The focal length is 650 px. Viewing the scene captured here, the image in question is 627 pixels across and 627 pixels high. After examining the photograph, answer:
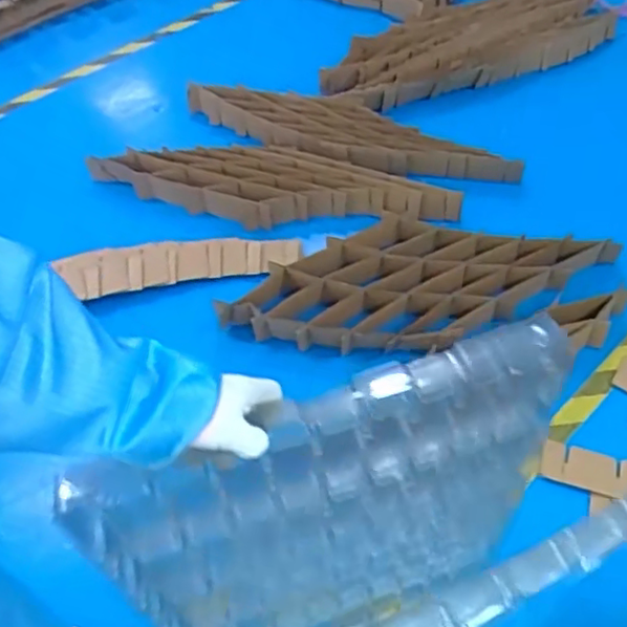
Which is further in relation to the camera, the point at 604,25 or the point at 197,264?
the point at 604,25

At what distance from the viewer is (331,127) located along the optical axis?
162.7 centimetres

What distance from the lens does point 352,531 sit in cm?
74.3

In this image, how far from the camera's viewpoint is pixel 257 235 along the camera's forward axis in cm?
151.8

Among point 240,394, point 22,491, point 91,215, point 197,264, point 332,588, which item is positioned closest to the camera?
point 22,491

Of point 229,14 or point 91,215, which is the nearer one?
point 91,215

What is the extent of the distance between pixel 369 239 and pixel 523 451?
813 mm

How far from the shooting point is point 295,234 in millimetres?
1541

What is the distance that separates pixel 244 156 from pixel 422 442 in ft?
3.578

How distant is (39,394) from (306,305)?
0.953 m

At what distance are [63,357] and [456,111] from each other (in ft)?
4.965

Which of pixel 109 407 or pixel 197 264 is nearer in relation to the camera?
pixel 109 407

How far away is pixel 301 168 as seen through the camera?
1552 mm

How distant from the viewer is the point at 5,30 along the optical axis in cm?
190.4

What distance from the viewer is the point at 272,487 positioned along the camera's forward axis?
59.1cm

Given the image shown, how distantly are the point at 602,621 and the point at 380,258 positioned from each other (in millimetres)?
777

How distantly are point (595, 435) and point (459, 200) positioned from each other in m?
0.596

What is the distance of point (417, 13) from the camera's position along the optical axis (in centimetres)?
186.2

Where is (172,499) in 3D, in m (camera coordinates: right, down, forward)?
(-0.118, 0.156, 0.567)

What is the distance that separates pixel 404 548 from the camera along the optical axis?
2.758ft

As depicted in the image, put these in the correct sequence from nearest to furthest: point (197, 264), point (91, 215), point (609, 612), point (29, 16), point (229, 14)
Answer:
point (609, 612)
point (197, 264)
point (91, 215)
point (29, 16)
point (229, 14)

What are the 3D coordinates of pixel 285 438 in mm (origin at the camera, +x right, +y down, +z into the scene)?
(-23, 105, 559)

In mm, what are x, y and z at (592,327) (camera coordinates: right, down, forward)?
(550, 28, 1257)
